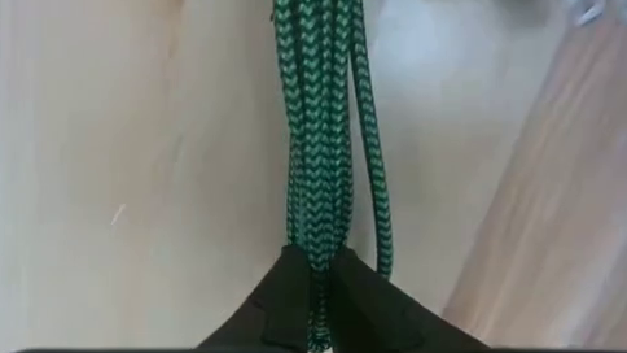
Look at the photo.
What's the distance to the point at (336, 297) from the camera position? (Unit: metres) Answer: Roughly 0.09m from the viewpoint.
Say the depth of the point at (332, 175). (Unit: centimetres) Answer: Looks like 10cm.
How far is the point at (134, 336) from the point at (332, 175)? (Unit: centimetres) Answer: Around 7cm, point to point.
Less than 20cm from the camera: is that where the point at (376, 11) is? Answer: yes
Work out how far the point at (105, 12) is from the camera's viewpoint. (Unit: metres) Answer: It's roughly 0.09m from the lens.
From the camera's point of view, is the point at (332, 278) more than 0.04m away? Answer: yes
